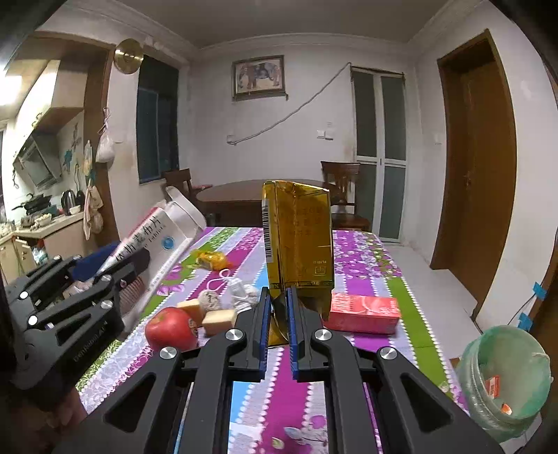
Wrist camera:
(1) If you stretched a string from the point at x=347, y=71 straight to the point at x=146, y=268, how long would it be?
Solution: 2.60 metres
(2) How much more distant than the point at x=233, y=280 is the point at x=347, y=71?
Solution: 1.39 metres
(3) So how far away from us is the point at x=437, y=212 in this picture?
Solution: 1.70 metres
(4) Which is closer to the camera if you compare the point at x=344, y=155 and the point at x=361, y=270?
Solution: the point at x=361, y=270
